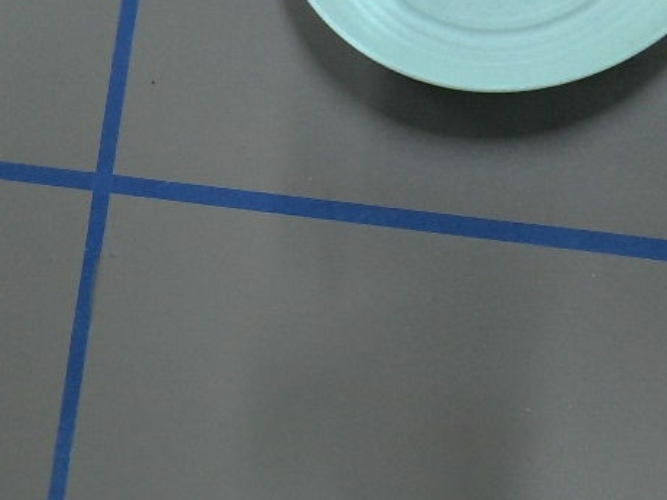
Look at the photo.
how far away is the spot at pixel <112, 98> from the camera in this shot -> 0.376 m
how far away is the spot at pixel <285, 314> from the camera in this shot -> 0.349 m
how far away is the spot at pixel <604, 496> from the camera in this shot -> 0.313 m
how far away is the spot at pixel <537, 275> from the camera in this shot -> 0.326 m
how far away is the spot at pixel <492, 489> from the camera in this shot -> 0.323 m
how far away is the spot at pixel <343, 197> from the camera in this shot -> 0.347 m
